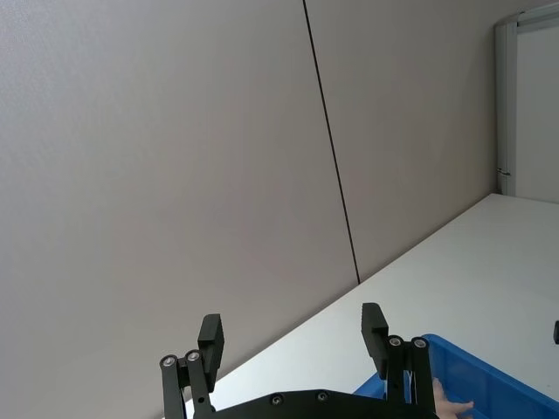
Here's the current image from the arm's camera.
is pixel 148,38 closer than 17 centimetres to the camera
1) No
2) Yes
1
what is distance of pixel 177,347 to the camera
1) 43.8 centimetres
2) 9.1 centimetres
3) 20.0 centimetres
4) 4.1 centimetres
1
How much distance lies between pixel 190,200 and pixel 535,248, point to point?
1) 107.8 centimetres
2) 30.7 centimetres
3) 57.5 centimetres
3
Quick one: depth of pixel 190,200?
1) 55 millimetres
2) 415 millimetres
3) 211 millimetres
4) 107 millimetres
2
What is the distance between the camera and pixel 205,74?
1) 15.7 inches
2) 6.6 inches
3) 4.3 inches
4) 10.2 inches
1
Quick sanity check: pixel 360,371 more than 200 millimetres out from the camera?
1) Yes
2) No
1
